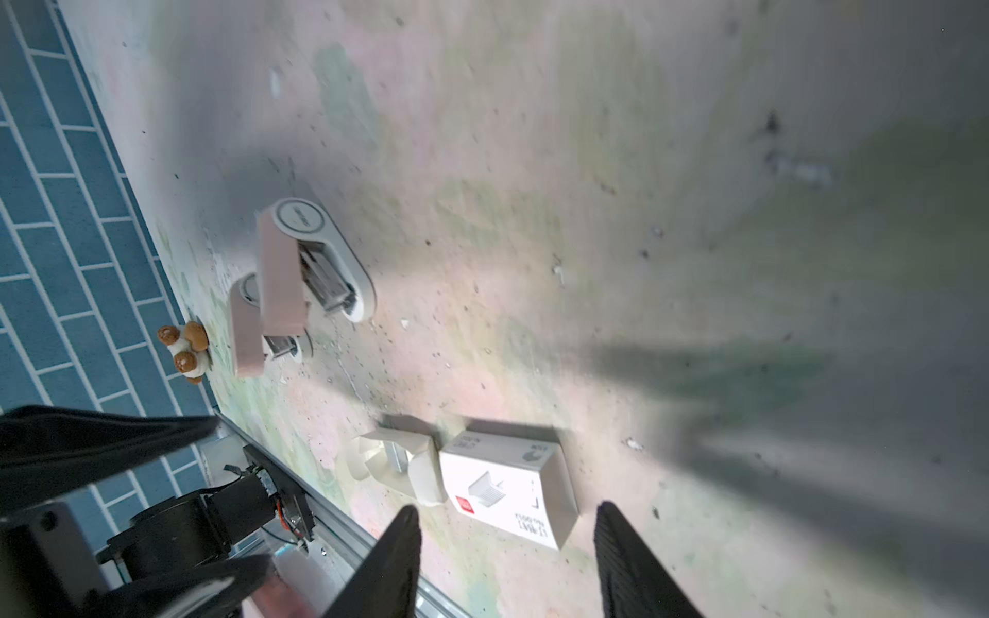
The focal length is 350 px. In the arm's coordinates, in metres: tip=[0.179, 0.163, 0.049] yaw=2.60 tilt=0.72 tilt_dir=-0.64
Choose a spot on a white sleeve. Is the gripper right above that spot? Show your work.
White sleeve: pixel (509, 492)
Going straight down, the gripper lands at: (576, 437)
Error right in the image ≈ -0.015 m
Error up in the image ≈ -0.021 m
Image right, in the arm's axes = (cos(yaw), sin(yaw)) = (cos(2.60), sin(2.60)) = (-0.857, 0.516)
Image up, in the arm's axes = (-sin(yaw), cos(yaw)) = (-0.516, -0.857)
Move = error right · image right + error up · image up = -0.015 · (-0.857, 0.516) + (-0.021) · (-0.516, -0.857) = (0.024, 0.010) m
New position = tip + move = (0.179, 0.163) + (0.024, 0.010) = (0.203, 0.173) m
Length of the move = √(0.024² + 0.010²) = 0.026 m
Lined up (within 0.02 m)? 0.026 ≥ 0.02, so no
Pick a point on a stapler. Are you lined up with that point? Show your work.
Stapler: pixel (321, 268)
Going straight down, the gripper lands at: (576, 437)
Error right in the image ≈ -0.135 m
Error up in the image ≈ 0.039 m
Image right, in the arm's axes = (cos(yaw), sin(yaw)) = (cos(2.60), sin(2.60)) = (-0.857, 0.516)
Image up, in the arm's axes = (-sin(yaw), cos(yaw)) = (-0.516, -0.857)
Move = error right · image right + error up · image up = -0.135 · (-0.857, 0.516) + 0.039 · (-0.516, -0.857) = (0.096, -0.103) m
New position = tip + move = (0.179, 0.163) + (0.096, -0.103) = (0.275, 0.060) m
Length of the move = √(0.096² + (-0.103)²) = 0.141 m
Lined up (within 0.02 m)? 0.141 ≥ 0.02, so no
